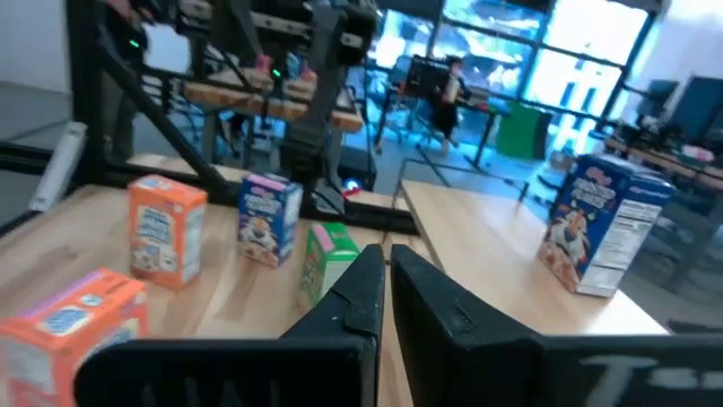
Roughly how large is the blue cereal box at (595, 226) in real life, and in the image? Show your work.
Physical size ≈ 12.6 cm
Opposite edges: (562, 282), (633, 163)
Size in the image = √((633 − 562)² + (282 − 163)²) = 139 px
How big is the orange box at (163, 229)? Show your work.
Physical size ≈ 12.9 cm
Opposite edges: (158, 283), (169, 180)
Size in the image = √((169 − 158)² + (283 − 180)²) = 104 px
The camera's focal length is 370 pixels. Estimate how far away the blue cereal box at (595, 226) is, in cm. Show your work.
Distance = focal length × physical size / size in the image = 370 × 12.6 / 139 = 33.5 cm
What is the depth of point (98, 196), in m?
0.612
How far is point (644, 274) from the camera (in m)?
2.806
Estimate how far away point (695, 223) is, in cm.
282.3
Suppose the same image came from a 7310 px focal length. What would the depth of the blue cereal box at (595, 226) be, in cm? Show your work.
Distance = focal length × physical size / size in the image = 7310 × 12.6 / 139 = 662.6 cm
